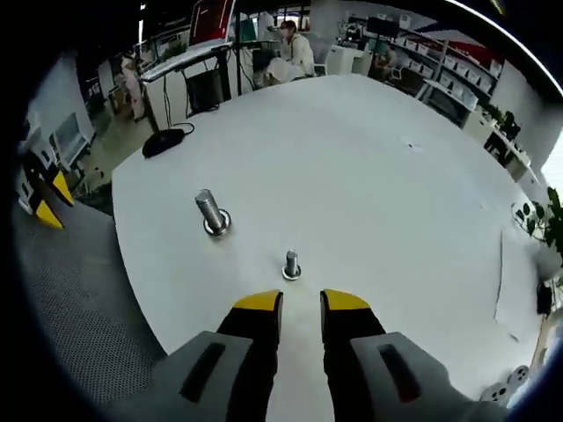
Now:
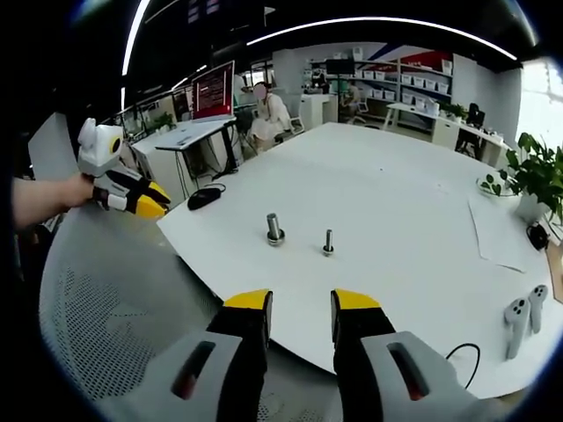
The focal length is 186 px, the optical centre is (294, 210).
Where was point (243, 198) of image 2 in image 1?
[206, 147]
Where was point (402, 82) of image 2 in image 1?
[444, 63]
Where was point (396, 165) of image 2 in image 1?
[429, 147]
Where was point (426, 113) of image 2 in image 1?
[462, 102]
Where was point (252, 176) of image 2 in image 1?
[231, 119]
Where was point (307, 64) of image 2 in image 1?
[347, 17]
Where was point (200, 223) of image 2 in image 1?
[147, 177]
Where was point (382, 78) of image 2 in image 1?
[424, 53]
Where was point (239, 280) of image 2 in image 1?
[159, 281]
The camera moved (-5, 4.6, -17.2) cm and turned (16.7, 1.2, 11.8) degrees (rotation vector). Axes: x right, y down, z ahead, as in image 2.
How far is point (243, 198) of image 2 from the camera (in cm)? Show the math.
In image 1: (206, 147)
Lens distortion: too large to triangulate
Depth ~ 51.4 cm
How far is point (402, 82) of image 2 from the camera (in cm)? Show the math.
In image 1: (444, 63)
Lens distortion: too large to triangulate
Depth ~ 364.2 cm
